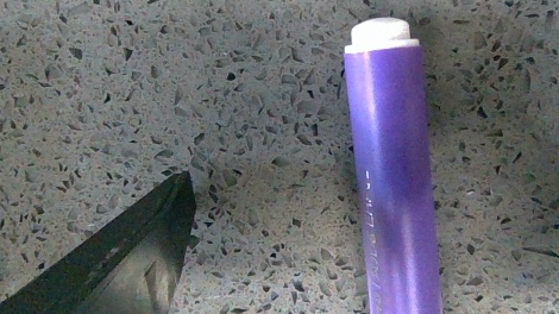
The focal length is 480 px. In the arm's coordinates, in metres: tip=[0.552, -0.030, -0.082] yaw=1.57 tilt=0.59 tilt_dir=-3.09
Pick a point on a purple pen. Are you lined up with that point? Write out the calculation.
Purple pen: pixel (383, 57)
Going straight down, the gripper lands at: (379, 193)
Offset right in the picture ~ -0.001 m
Offset up in the picture ~ 0.027 m
Picture right, in the arm's axes = (cos(yaw), sin(yaw)) = (cos(1.57), sin(1.57)) = (0.001, 1.000)
Picture up, in the arm's axes = (-sin(yaw), cos(yaw)) = (-1.000, 0.001)
Move = offset right * picture right + offset up * picture up = -0.001 * (0.001, 1.000) + 0.027 * (-1.000, 0.001) = (-0.027, -0.001) m
Goal = tip + move = (0.552, -0.030) + (-0.027, -0.001) = (0.525, -0.031) m
Length of the move = sqrt((-0.027)**2 + (-0.001)**2) = 0.027 m
Lined up (within 0.02 m)? 0.027 >= 0.02, so no
